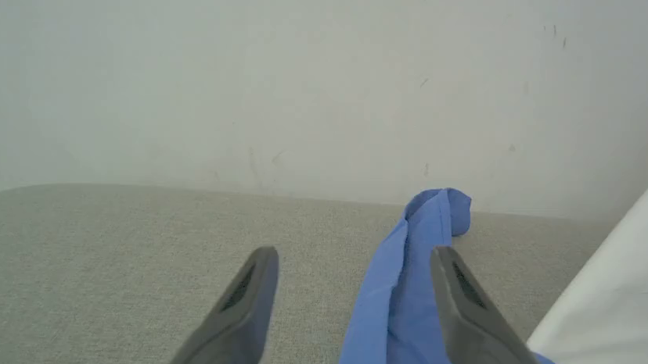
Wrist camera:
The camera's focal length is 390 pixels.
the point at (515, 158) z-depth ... 57.5 centimetres.
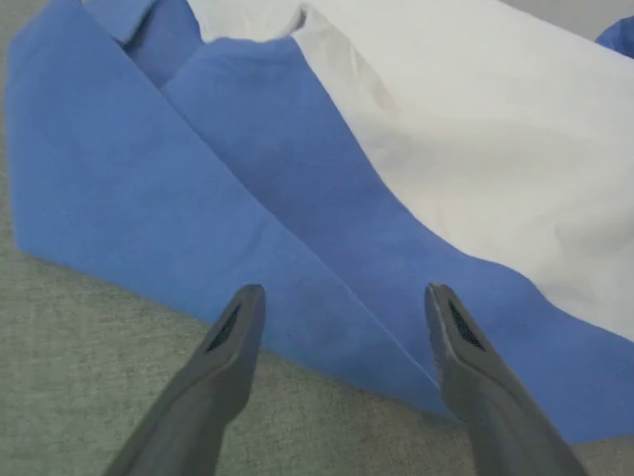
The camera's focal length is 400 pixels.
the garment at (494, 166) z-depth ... 18.6 centimetres.
